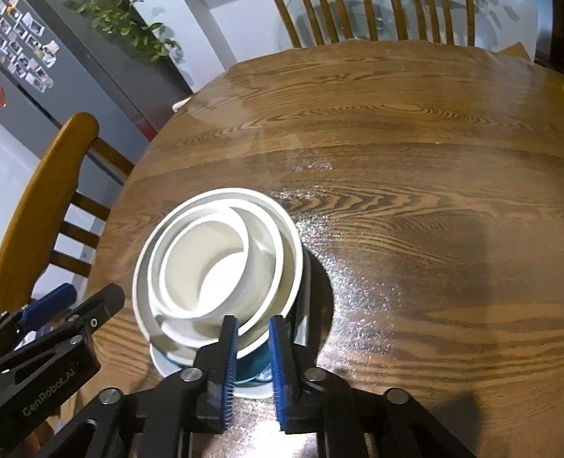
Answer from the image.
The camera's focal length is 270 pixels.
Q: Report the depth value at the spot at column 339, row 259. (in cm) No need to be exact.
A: Approx. 23 cm
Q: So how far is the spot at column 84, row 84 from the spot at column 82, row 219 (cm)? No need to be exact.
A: Approx. 87 cm
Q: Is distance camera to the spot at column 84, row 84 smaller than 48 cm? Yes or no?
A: No
